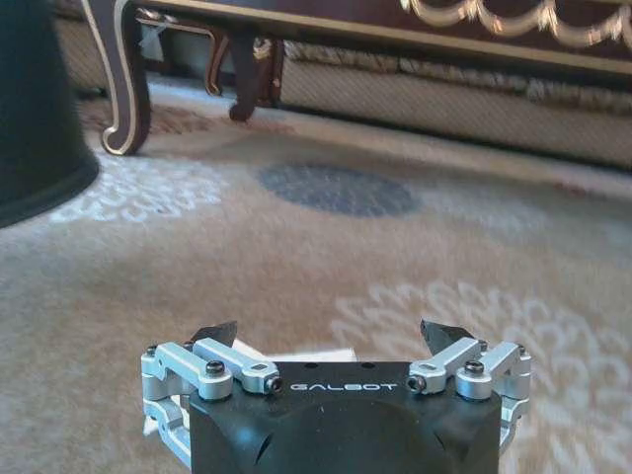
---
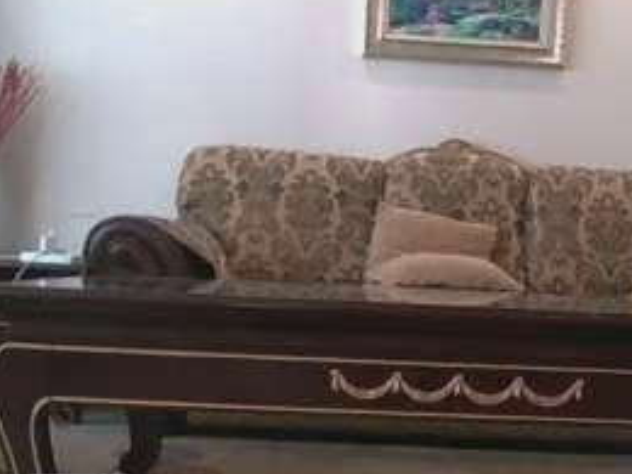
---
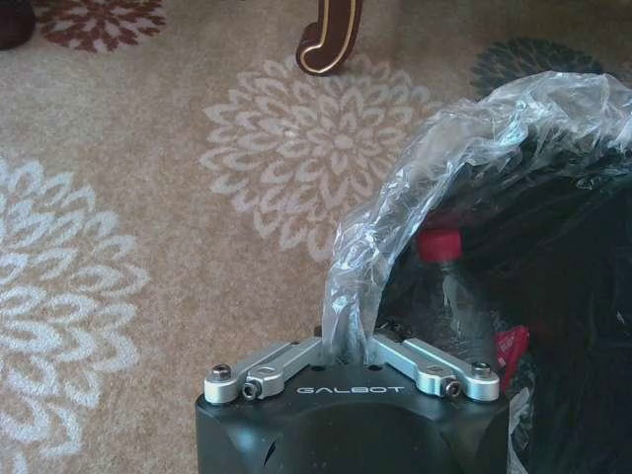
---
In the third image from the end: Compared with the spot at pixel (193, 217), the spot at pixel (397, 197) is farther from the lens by 25.6 centimeters.
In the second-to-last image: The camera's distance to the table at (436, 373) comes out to 167.5 centimeters.
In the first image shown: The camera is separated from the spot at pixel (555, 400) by 35.0 centimeters.
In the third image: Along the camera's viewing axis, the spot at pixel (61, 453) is 40.4 centimeters out.
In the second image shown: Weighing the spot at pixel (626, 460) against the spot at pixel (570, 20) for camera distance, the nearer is the spot at pixel (626, 460).
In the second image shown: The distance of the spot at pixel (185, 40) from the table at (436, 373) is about 253.7 centimeters.
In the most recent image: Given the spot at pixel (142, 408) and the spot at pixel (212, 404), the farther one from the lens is the spot at pixel (142, 408).
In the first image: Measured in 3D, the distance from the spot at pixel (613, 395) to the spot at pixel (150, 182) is 73.3 centimeters.
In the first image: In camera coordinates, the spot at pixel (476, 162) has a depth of 143.3 centimeters.
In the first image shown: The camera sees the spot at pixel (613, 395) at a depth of 36.8 centimeters.
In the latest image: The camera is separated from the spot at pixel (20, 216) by 51.0 centimeters.
